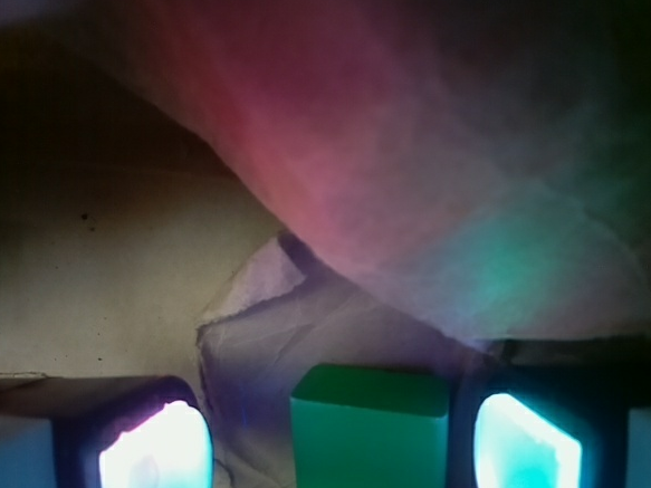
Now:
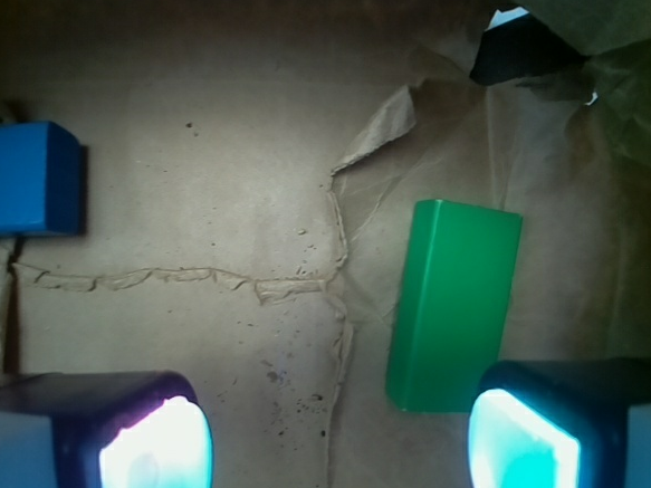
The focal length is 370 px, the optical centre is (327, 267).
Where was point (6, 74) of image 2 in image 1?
out of view
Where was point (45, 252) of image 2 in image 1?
out of view
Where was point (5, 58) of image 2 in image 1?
out of view
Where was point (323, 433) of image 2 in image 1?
out of view
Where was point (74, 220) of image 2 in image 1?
out of view
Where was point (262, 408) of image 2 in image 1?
out of view
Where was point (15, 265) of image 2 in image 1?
out of view
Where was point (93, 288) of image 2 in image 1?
out of view
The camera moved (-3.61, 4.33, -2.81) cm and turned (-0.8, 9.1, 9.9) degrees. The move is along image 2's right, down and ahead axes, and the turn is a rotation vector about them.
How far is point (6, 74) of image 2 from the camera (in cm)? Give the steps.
Same point in image 1: out of view, so can't triangulate
Depth ≈ 10.7 cm
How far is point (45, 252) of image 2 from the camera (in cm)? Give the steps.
Same point in image 1: out of view, so can't triangulate
Depth ≈ 10.8 cm
